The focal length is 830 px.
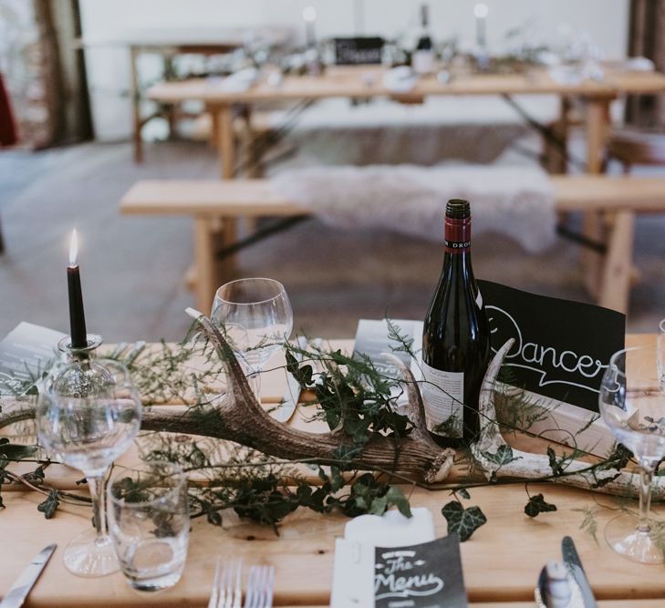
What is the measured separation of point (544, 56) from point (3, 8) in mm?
3936

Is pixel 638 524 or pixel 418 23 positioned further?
pixel 418 23

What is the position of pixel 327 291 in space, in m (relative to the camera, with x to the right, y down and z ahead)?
(-0.02, -0.06, 3.61)

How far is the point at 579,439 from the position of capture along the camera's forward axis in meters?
1.10

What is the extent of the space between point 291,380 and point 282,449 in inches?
12.3

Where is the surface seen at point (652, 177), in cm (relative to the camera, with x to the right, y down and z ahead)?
(126, -50, 327)

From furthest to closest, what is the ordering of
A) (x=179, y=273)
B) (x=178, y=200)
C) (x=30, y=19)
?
(x=30, y=19) > (x=179, y=273) > (x=178, y=200)

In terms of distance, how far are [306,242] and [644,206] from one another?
179cm

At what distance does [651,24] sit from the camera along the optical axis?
591 cm

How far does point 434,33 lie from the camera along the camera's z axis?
628 centimetres

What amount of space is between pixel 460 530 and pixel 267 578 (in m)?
0.22

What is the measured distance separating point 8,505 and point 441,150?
3.70 metres

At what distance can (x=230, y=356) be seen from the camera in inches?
39.8

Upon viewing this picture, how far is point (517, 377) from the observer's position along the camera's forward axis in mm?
1148

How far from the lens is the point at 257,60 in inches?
163

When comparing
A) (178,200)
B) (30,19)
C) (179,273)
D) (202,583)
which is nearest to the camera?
(202,583)

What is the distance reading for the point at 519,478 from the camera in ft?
3.39

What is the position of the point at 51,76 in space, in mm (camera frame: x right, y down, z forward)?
(-2097, -1702, 6207)

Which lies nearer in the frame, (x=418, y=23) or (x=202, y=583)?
(x=202, y=583)

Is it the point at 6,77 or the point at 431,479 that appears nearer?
the point at 431,479

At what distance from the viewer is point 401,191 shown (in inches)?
120

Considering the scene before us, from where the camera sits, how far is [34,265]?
13.0ft

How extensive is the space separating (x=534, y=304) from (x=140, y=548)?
60 centimetres
